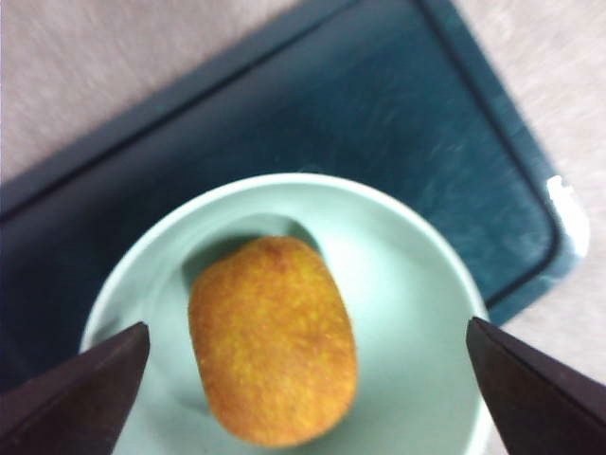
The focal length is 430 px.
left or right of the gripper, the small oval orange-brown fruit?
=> To center on the small oval orange-brown fruit, the arm must translate left.
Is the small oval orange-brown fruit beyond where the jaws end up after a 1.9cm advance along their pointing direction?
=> No.
